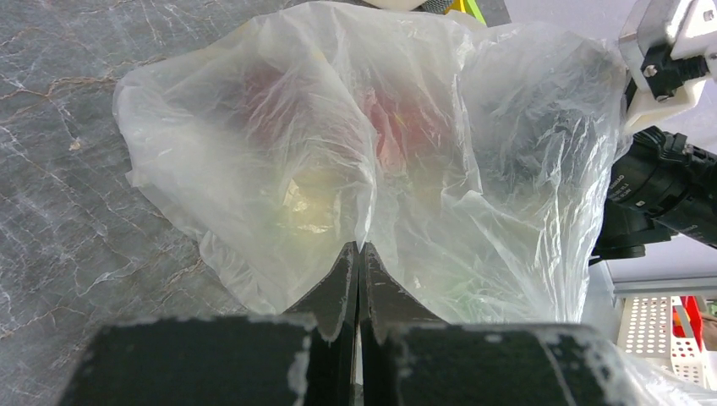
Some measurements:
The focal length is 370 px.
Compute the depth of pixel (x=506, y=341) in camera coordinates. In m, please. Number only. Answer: 0.032
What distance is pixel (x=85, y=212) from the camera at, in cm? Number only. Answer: 17.2
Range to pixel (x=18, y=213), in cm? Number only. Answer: 15.6
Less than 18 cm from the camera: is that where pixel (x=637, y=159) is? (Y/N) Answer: N
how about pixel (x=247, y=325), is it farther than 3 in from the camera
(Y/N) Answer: N
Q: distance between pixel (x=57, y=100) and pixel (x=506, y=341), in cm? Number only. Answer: 22.2
